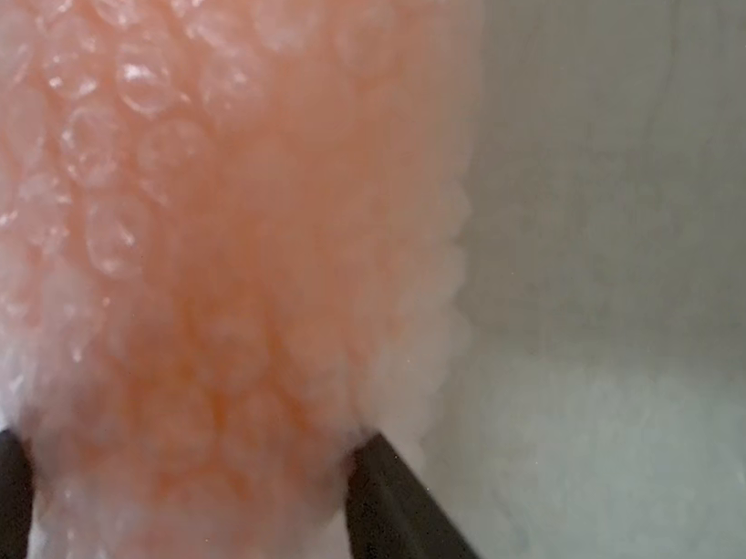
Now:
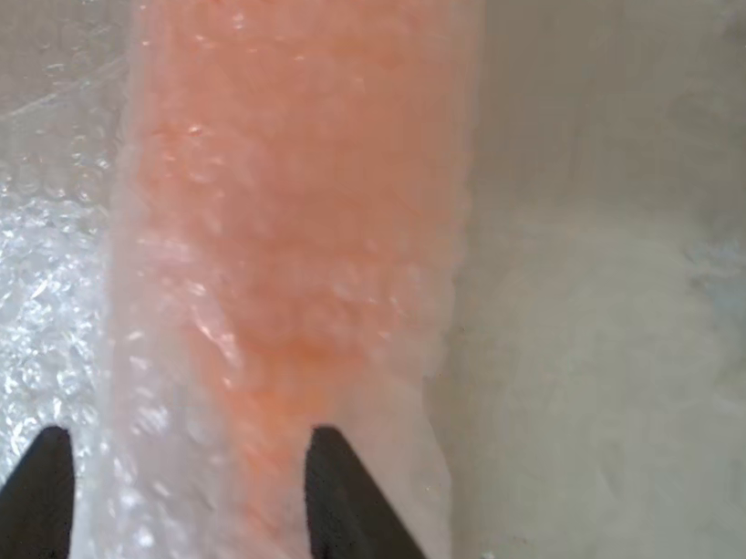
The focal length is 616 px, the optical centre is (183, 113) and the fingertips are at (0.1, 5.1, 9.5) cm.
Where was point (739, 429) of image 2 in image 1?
out of view
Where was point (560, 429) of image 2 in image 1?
[678, 410]
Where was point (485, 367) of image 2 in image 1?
[569, 334]
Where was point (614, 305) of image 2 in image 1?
[742, 238]
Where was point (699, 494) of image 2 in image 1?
out of view
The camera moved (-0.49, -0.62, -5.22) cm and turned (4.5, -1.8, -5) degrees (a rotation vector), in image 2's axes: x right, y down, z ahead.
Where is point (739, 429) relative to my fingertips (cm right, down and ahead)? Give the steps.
Same point in image 1: out of view, so can't triangulate
Estimated depth ≈ 15.8 cm
Right of the camera ≈ 14.3 cm
Down from the camera ≈ 7.6 cm
From the fingertips = (right, down, depth) - fingertips = (14.3, 7.6, 15.8) - (0.1, 5.1, 9.5) = (14.2, 2.5, 6.3) cm
Between the fingers? no
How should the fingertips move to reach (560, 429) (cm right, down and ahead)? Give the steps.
Same point in image 1: (678, 410)
Lens distortion: small
Corrected for the turn = (678, 410) rotated by (-4.5, 1.8, 5) degrees = (702, 528)
Parallax in x = 702 - 560 = 142 px
Pixels from centre = 702 - 183 = 519 px
Depth = (focal length · move right - pixels from centre · move ahead) / parallax = (616 · (-0.49) - 519 · (-5.22)) / 142 = (-301.84 - (-2709.18)) / 142 = 2407.34 / 142 = 17.0 cm
Right of the camera ≈ 10.4 cm
Down from the camera ≈ 8.1 cm
From the fingertips = (right, down, depth) - fingertips = (10.4, 8.1, 17.0) - (0.1, 5.1, 9.5) = (10.3, 3.0, 7.5) cm
Between the fingers? no
